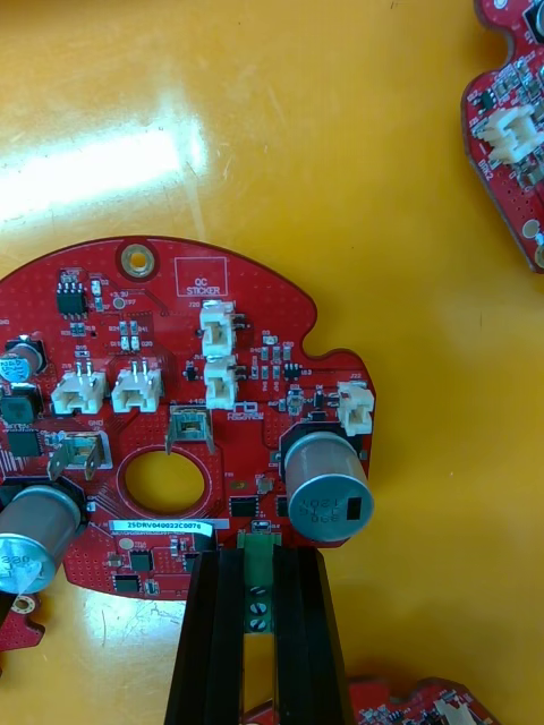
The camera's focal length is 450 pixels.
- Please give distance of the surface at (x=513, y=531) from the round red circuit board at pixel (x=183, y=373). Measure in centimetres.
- 9.1 centimetres
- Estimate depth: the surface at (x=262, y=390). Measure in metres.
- 0.092 metres
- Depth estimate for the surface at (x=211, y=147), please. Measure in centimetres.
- 8.9 centimetres
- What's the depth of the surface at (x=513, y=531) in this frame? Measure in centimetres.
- 11.0 centimetres
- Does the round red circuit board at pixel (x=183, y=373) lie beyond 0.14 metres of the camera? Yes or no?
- no
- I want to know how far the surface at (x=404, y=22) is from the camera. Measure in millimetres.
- 84 millimetres
